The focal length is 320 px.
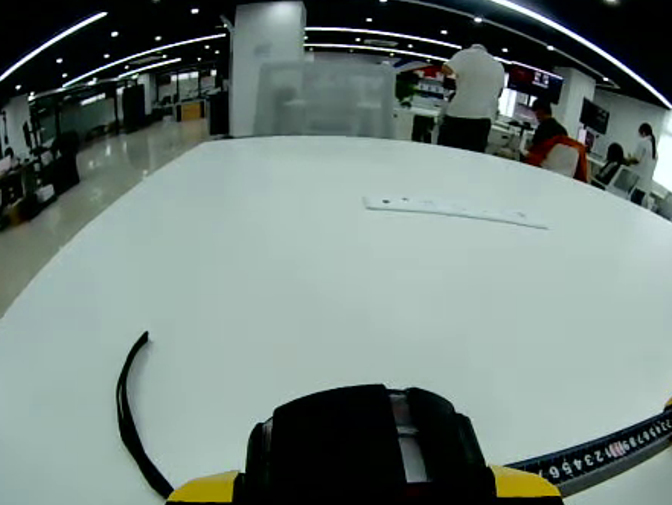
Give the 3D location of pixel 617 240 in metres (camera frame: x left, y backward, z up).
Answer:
(-0.489, -0.413, 0.051)

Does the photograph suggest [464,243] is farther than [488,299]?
Yes

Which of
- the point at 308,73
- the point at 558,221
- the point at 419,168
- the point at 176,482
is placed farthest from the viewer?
the point at 308,73

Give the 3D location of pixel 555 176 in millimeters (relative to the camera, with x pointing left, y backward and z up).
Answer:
(-608, -758, 252)

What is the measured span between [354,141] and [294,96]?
0.36 metres

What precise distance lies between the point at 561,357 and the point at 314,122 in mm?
1018

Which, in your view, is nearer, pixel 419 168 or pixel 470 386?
pixel 470 386

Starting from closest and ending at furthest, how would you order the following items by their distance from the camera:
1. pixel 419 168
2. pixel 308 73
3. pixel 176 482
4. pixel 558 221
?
pixel 176 482 → pixel 558 221 → pixel 419 168 → pixel 308 73

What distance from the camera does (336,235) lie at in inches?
13.74

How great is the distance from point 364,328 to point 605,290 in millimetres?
290

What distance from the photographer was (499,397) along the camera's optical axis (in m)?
0.17

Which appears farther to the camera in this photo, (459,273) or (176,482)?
(459,273)

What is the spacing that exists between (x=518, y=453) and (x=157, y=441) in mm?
211

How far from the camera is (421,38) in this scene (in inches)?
202.17

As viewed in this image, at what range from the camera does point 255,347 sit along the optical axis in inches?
8.33

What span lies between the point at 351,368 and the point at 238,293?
12.2 cm

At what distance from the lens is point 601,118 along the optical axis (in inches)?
158.47

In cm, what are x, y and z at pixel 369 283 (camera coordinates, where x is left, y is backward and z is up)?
(-2.9, -27.5, -2.6)

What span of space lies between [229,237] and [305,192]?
0.15 meters

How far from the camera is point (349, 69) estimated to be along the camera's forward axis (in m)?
0.99

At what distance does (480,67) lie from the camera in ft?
5.79

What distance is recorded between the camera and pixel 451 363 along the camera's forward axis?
0.639 feet

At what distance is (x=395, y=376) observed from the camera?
18.8 centimetres
